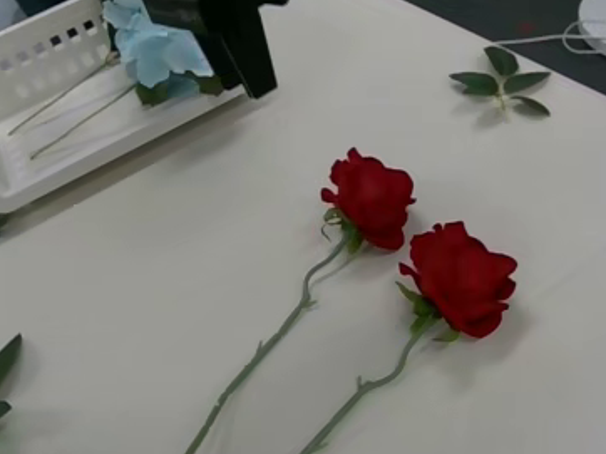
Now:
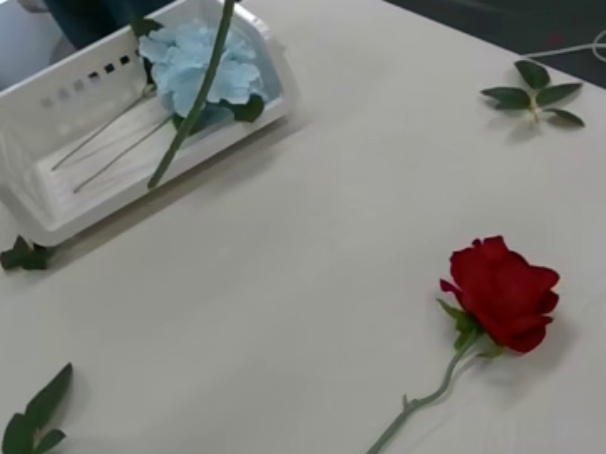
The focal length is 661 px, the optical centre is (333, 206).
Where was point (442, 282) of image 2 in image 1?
[401, 265]
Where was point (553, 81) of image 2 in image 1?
[521, 69]
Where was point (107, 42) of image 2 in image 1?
[70, 5]
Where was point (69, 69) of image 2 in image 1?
[29, 31]
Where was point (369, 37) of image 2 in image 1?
[340, 15]
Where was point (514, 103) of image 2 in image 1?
[482, 88]
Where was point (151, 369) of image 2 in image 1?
[103, 342]
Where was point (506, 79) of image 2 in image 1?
[475, 64]
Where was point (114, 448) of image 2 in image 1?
[62, 421]
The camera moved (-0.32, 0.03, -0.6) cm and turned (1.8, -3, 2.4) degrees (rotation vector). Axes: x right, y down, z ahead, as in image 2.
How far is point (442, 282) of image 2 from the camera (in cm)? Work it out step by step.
Same point in image 1: (401, 265)
Lens distortion: small
Without the rotation = (401, 265) rotated by (-1.8, 3, -2.4) degrees = (439, 283)
Shift in x = 439 − 442 = -3 px, too small to triangulate
Depth ≈ 55.0 cm
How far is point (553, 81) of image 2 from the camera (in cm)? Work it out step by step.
Same point in image 1: (521, 69)
Lens distortion: small
Without the rotation = (521, 69) rotated by (-1.8, 3, -2.4) degrees = (552, 80)
Shift in x = 552 − 553 = -1 px, too small to triangulate
Depth ≈ 74.2 cm
